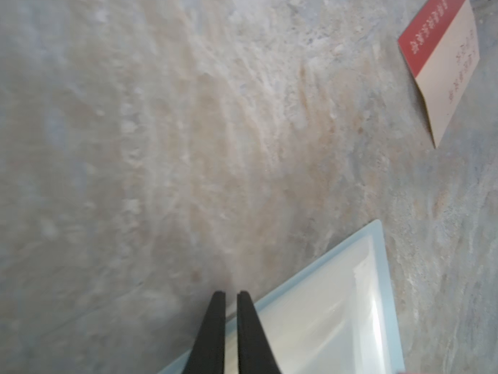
Input: Should the hand be moved left or right to match up with the cream-and-red card?
Output: Right
Input: Question for the scene: gripper goes 100 millimeters ahead in its facing direction — is the cream-and-red card still beyond it?
Output: Yes
